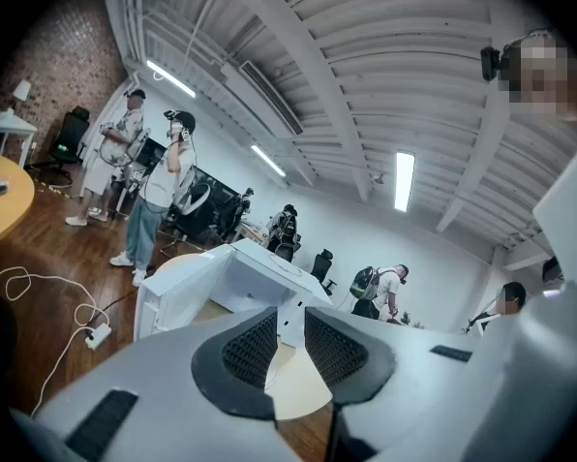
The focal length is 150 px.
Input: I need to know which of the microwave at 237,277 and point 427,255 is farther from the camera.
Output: Point 427,255.
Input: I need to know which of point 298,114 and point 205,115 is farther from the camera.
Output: Point 205,115.
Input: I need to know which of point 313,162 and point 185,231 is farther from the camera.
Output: Point 313,162.
